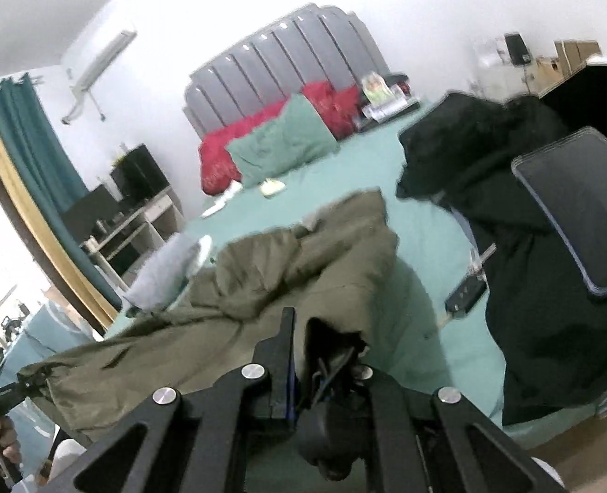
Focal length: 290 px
car key visible?
=> yes
Locate the black garment and estimate the distance from the camera (centimeters).
=> (537,239), 25.3 centimetres
